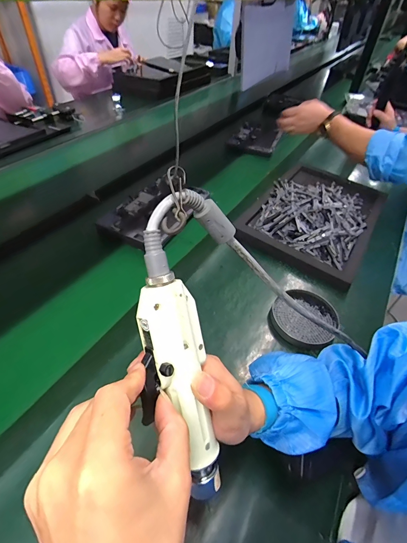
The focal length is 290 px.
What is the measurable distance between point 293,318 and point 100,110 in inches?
57.64

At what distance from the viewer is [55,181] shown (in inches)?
55.68

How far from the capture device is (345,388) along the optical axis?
1.091 ft

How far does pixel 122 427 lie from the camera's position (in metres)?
0.144

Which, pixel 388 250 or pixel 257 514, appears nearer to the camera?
pixel 257 514

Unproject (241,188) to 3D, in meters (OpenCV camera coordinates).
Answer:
(0.147, -0.321, 1.123)

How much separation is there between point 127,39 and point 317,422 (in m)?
1.916

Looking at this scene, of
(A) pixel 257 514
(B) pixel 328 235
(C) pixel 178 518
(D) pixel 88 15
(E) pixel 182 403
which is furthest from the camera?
(D) pixel 88 15

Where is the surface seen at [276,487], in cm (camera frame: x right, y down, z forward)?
(8.7, 25.7, 34.7)

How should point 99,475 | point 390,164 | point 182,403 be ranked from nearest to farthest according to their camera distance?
point 99,475 < point 182,403 < point 390,164

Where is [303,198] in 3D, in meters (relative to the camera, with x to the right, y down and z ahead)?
(0.244, -0.178, 0.712)

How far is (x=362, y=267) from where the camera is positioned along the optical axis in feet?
2.058

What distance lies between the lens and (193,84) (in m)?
1.570

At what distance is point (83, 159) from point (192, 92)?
713 mm

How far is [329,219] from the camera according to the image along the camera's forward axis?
659mm

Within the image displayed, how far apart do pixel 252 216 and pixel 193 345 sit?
52.8cm

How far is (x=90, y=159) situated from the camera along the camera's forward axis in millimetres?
1496

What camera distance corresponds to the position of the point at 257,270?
27.5 cm

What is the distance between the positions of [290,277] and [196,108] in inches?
57.87

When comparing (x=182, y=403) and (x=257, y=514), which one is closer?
(x=182, y=403)

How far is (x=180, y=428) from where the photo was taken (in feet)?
0.583

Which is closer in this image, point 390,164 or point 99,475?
point 99,475

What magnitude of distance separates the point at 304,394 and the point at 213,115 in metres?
1.770
